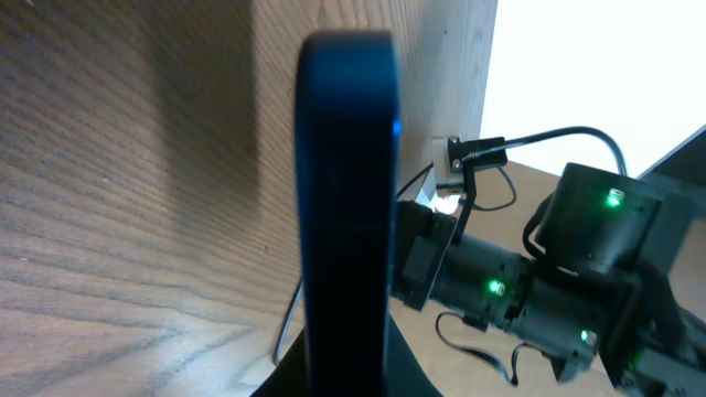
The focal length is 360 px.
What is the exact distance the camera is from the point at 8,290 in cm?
11.5

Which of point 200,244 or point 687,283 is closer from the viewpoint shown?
point 200,244

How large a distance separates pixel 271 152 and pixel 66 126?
0.346 feet

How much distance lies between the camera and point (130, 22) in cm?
11.5

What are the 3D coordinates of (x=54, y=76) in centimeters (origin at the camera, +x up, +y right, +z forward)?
(3.6, -8.8, 10.4)

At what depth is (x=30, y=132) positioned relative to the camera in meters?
0.104

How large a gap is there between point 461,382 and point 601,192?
2.558ft

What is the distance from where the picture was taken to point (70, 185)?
11.9cm

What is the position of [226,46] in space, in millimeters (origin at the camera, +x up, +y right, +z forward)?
(65, -55, 151)

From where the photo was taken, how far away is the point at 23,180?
107 mm

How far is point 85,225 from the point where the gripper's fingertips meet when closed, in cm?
10.5

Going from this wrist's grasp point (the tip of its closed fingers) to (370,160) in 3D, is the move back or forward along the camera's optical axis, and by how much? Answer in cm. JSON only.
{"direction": "back", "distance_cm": 5.0}

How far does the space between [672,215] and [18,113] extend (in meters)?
0.298

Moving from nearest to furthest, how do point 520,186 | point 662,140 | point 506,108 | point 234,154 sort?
point 234,154, point 662,140, point 506,108, point 520,186

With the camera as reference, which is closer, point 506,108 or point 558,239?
point 558,239

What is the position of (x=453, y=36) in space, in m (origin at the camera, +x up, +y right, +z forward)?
(0.193, 0.117, 0.424)

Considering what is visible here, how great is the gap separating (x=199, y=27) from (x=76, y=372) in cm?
15.1

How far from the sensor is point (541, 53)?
23.11 inches

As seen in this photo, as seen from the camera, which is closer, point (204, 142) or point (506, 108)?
point (204, 142)

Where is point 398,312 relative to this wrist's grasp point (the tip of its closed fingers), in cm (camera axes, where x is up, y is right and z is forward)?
(-26.8, 11.6, 85.6)

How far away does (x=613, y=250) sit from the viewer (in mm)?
210

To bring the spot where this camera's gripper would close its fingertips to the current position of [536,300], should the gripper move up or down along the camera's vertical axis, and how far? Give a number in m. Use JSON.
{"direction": "down", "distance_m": 0.032}

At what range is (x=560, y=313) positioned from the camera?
0.225m

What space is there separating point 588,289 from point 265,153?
0.217 meters

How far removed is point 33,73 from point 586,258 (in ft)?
0.879

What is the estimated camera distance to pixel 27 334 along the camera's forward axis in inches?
4.96

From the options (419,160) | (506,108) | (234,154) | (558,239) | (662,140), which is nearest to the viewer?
(234,154)
